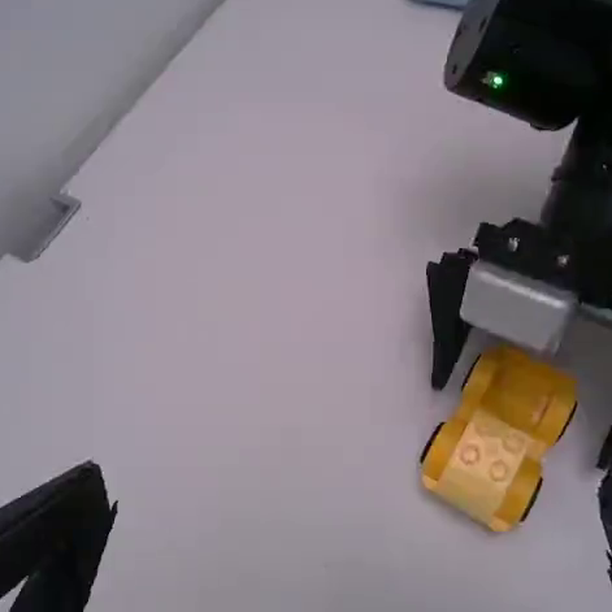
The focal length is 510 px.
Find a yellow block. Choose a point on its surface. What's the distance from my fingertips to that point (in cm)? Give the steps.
Where the fingertips would meet: at (356, 489), depth ≈ 9.5 cm
Yellow block: at (482, 455), depth ≈ 25.7 cm
Ahead = object depth − fingertip depth = 25.7 − 9.5 = 16.2 cm
Right of the fingertips ≈ 6.5 cm
Down from the fingertips ≈ 4.2 cm
Distance = √(ahead² + right² + down²) = √(16.2² + 6.5² + 4.2²) = 18.0 cm
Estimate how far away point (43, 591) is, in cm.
8.0
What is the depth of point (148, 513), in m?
0.303
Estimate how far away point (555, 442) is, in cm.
27.0
